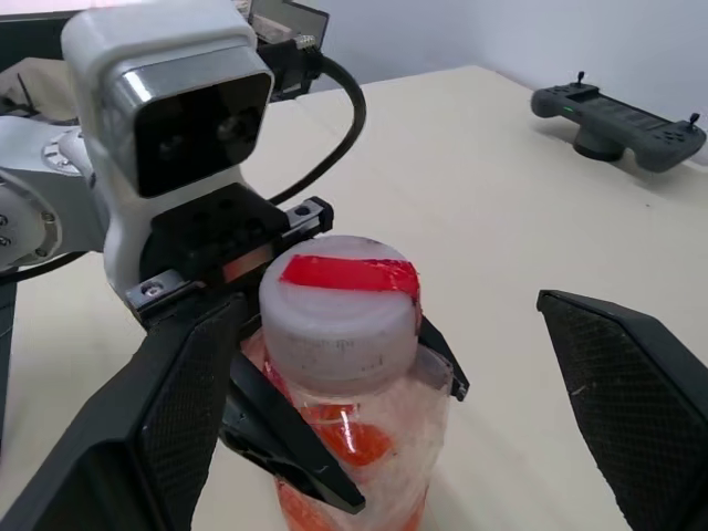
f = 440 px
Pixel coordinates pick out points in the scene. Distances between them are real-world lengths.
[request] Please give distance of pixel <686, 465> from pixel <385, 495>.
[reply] ~9.3 cm
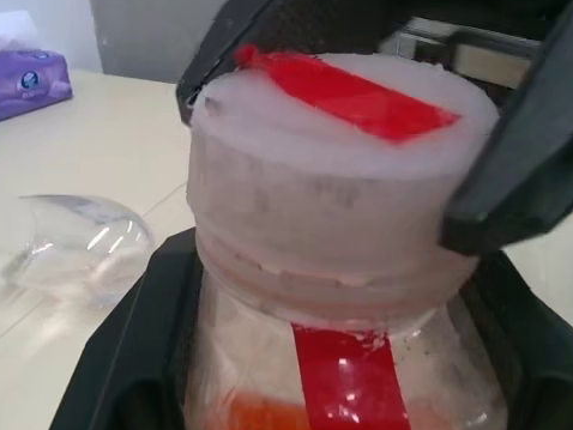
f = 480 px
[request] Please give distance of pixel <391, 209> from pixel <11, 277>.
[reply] ~29.8 cm
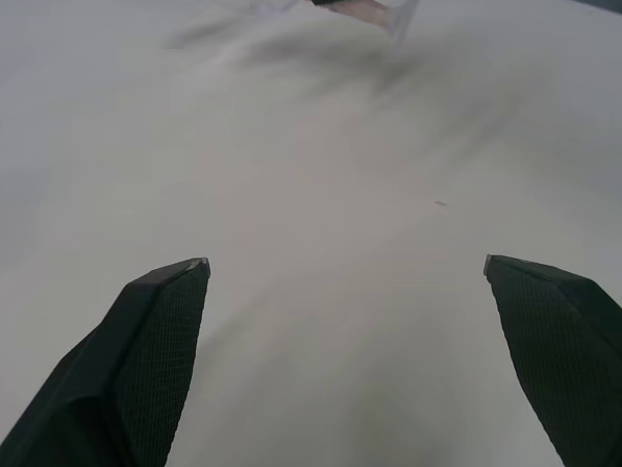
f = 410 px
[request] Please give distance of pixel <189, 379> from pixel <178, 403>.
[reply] ~0.7 cm
